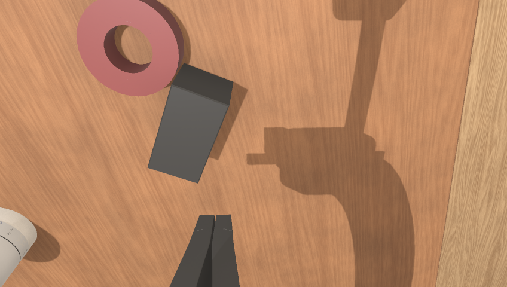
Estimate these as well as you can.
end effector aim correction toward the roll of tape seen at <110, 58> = left 0.08 meters / up 0.06 meters
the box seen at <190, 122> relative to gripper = left 0.02 meters / up 0.02 meters / forward 0.08 meters
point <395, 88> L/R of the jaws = right
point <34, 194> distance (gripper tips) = 0.24 meters
